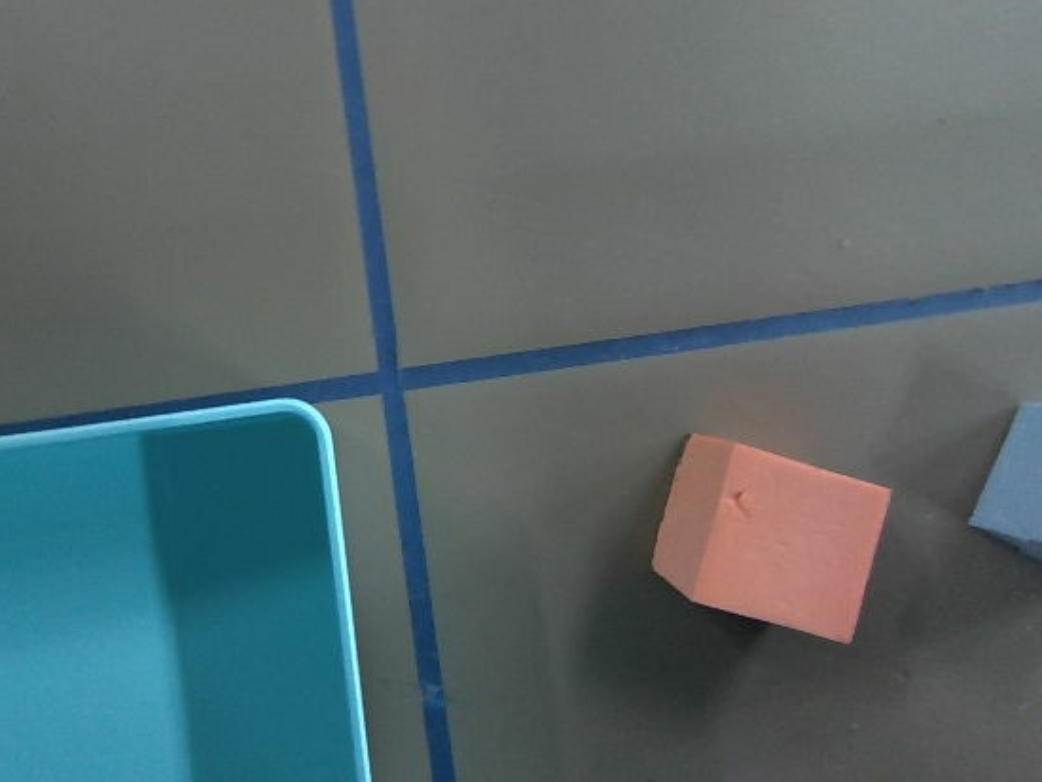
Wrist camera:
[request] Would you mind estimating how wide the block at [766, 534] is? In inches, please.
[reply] About 3.2 inches.
